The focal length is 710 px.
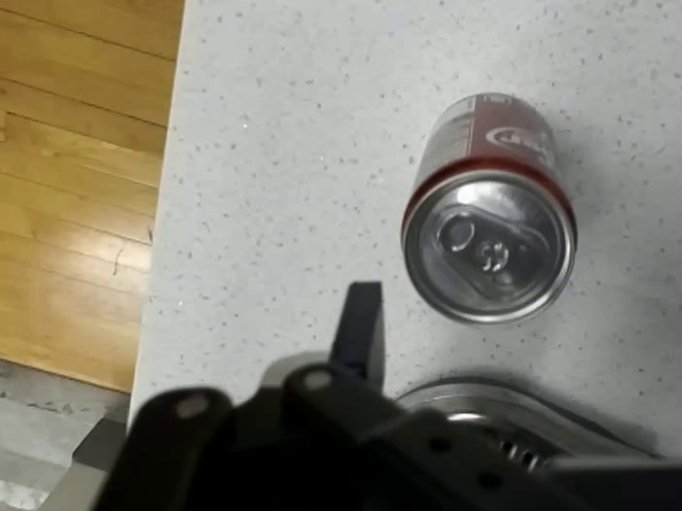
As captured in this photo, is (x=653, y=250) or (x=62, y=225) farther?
(x=62, y=225)

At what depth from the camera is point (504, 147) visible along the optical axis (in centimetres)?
22.2

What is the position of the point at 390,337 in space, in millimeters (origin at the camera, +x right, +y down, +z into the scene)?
(26, 41, 360)

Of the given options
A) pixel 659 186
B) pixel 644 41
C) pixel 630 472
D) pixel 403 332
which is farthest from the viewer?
pixel 403 332

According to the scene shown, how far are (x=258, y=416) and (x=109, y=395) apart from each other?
60.27 inches

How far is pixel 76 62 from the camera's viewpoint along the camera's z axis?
1.255 m

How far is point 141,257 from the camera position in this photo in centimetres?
140.1

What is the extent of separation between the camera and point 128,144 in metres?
1.303

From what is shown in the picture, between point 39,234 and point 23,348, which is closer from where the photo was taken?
point 39,234

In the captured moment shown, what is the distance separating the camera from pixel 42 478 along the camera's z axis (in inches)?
66.34

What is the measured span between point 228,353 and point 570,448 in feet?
0.587

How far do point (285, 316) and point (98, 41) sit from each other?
1015 millimetres

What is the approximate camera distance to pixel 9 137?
1340 mm

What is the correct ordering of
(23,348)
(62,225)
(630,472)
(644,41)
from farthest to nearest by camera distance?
1. (23,348)
2. (62,225)
3. (644,41)
4. (630,472)

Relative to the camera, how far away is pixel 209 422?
0.107 meters

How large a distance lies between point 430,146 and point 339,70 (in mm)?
68

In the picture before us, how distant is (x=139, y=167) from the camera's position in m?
1.318

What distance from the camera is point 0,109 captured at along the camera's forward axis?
131.8cm

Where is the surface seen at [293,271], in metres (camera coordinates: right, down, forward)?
(-0.022, 0.008, 0.355)

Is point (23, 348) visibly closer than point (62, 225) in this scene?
No

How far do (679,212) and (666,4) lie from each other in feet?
0.302

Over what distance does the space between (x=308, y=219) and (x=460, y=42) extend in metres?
0.109

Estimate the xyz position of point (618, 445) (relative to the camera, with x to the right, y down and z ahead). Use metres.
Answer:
(0.137, 0.095, 0.341)
